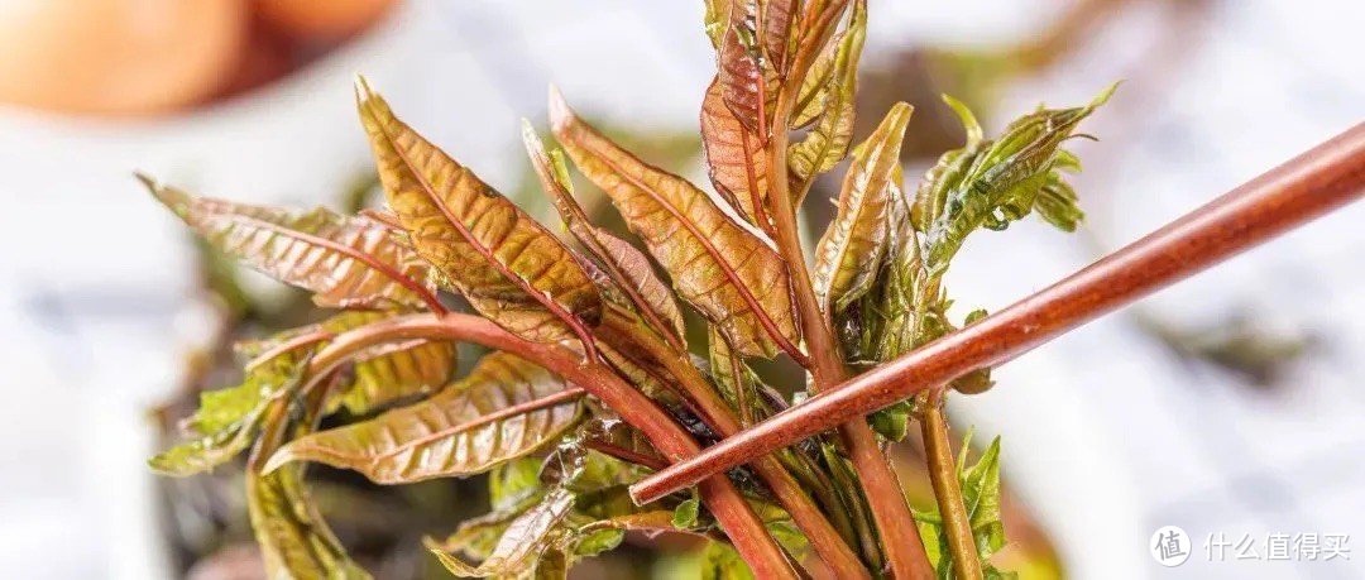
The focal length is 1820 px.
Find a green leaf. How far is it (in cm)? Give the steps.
Location: (453, 426)
Edge pixels: (269, 470), (580, 393)
Size in the image = sqrt((580 - 269)^2 + (470 - 393)^2) = 320 px
True size ≈ 4.5 cm
Depth = focal length * true size / size in the image = 1820 * 4.5 / 320 = 25.6 cm
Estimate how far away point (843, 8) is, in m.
0.234
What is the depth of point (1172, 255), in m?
0.218
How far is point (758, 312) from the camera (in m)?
0.245
